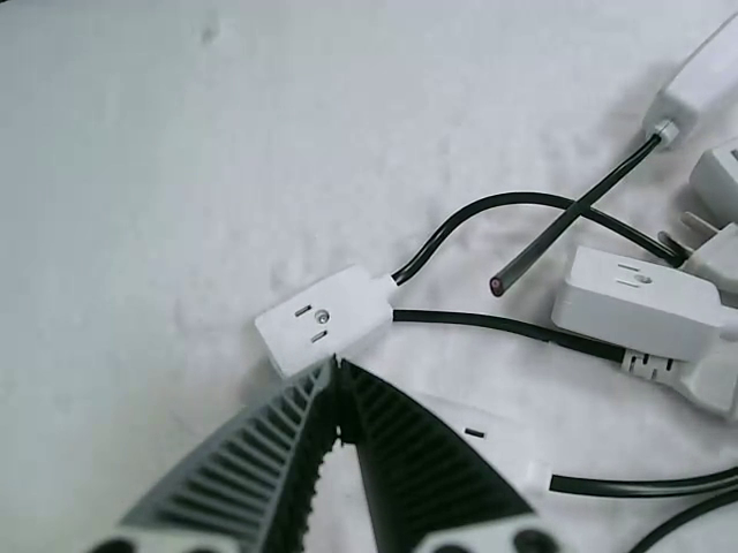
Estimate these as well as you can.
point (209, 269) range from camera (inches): 9
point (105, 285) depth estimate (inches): 9
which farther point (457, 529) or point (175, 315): point (175, 315)
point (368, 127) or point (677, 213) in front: point (677, 213)
